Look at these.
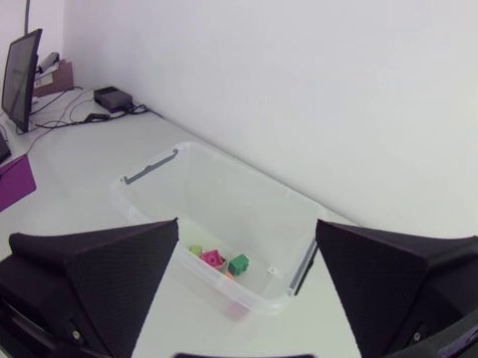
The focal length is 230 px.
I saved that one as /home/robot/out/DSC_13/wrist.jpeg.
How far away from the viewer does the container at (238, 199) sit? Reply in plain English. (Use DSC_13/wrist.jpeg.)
From where the picture was taken, the container at (238, 199) is about 398 millimetres away.
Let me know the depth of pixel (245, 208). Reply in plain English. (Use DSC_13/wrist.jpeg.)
The camera sees pixel (245, 208) at a depth of 398 millimetres.
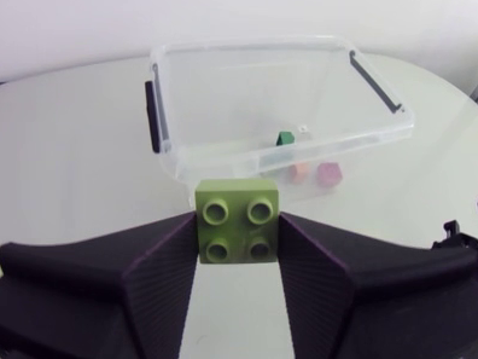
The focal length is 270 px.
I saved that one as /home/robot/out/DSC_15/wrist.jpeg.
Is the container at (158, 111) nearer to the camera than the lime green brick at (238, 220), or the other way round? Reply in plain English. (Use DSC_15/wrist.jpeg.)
Between the lime green brick at (238, 220) and the container at (158, 111), the one more in the foreground is the lime green brick.
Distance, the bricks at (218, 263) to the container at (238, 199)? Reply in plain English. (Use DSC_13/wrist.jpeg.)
Between the bricks at (218, 263) and the container at (238, 199), the distance is 119 millimetres.
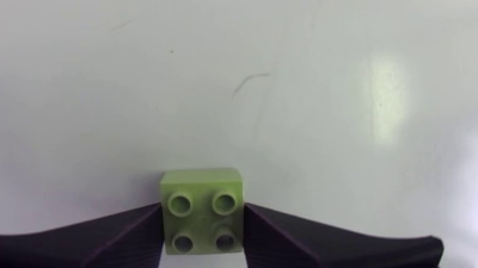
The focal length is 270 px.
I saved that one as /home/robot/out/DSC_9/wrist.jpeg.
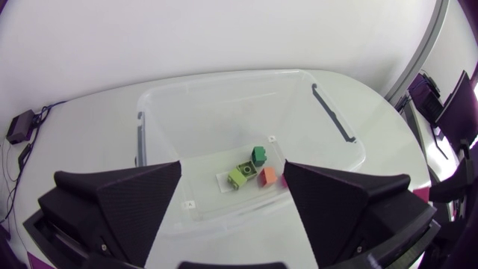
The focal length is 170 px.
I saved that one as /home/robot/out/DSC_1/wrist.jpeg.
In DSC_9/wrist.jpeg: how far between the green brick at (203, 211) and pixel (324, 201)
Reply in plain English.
The segment joining the green brick at (203, 211) and pixel (324, 201) has a length of 63 millimetres.
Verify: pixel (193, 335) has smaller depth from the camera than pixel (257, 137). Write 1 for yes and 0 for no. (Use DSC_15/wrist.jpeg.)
1
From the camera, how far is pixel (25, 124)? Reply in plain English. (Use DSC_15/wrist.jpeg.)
The camera is separated from pixel (25, 124) by 417 millimetres.
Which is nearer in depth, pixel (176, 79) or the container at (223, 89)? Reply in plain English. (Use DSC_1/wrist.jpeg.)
In the comparison between pixel (176, 79) and the container at (223, 89), the closer to the camera is the container at (223, 89).
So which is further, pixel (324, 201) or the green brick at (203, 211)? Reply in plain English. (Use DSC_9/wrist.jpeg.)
Between pixel (324, 201) and the green brick at (203, 211), the one lying at greater depth is pixel (324, 201).
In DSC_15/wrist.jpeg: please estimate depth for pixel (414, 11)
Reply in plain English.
The distance between the camera and pixel (414, 11) comes out to 578 millimetres.
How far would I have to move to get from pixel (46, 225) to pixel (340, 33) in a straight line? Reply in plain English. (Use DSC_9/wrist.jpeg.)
Pixel (46, 225) and pixel (340, 33) are 181 millimetres apart.
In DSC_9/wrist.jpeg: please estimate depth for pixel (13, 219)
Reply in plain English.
In camera coordinates, pixel (13, 219) has a depth of 106 millimetres.
